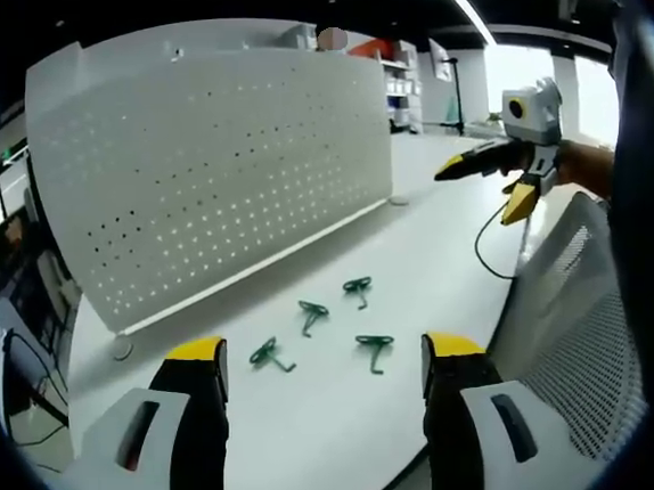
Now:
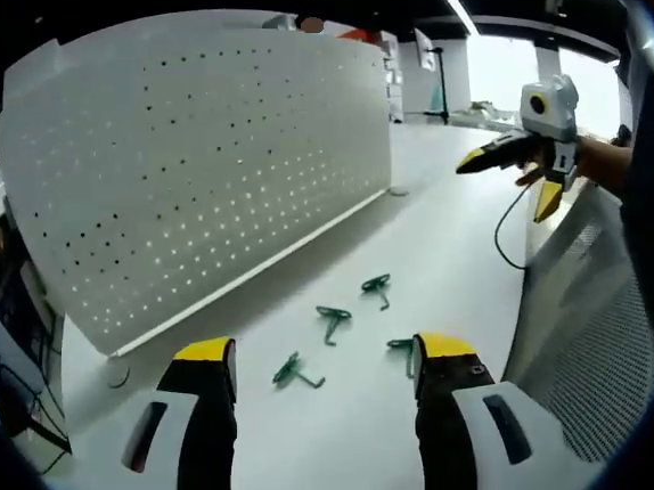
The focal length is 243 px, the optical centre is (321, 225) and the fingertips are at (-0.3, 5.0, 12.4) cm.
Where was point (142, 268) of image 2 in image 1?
[152, 259]
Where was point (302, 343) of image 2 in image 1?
[280, 333]
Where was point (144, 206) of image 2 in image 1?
[156, 206]
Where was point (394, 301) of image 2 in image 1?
[373, 302]
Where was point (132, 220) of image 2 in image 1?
[145, 217]
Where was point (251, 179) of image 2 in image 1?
[251, 186]
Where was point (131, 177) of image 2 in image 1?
[146, 181]
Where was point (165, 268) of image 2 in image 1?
[172, 260]
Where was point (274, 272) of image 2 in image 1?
[269, 271]
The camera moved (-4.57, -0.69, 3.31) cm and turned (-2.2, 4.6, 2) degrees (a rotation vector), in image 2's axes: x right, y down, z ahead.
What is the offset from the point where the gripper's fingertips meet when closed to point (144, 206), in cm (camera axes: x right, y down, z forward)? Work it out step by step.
In image 1: (156, 206)
Lens distortion: large, but it mostly cancels out here
With the camera's turn undone = (156, 206) rotated by (2.2, -4.6, -2) degrees = (124, 202)
Shift in x = 124 − 144 = -20 px
Pixels from centre = 124 − 321 = -197 px
Depth = (focal length × move right − pixels from centre × move ahead) / shift = (243 × (-4.57) − (-197) × 3.31) / (-20) = (-1110.51 − (-652.07)) / (-20) = -458.44 / (-20) = 22.9 cm
Right of the camera ≈ -20.8 cm
Down from the camera ≈ -2.2 cm
From the fingertips = (right, down, depth) − fingertips = (-20.8, -2.2, 22.9) − (-0.3, 5.0, 12.4) = (-20.5, -7.2, 10.5) cm
Would the fingertips close on that exact spot? no
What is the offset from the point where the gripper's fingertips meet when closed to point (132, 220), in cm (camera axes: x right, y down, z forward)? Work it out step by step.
In image 1: (145, 217)
Lens distortion: large, but it mostly cancels out here
With the camera's turn undone = (145, 217) rotated by (2.2, -4.6, -2) degrees = (113, 214)
Shift in x = 113 − 132 = -19 px
Pixels from centre = 113 − 321 = -208 px
Depth = (focal length × move right − pixels from centre × move ahead) / shift = (243 × (-4.57) − (-208) × 3.31) / (-19) = (-1110.51 − (-688.48)) / (-19) = -422.03 / (-19) = 22.2 cm
Right of the camera ≈ -22.1 cm
Down from the camera ≈ -0.6 cm
From the fingertips = (right, down, depth) − fingertips = (-22.1, -0.6, 22.2) − (-0.3, 5.0, 12.4) = (-21.8, -5.6, 9.8) cm
Would the fingertips close on that exact spot? no
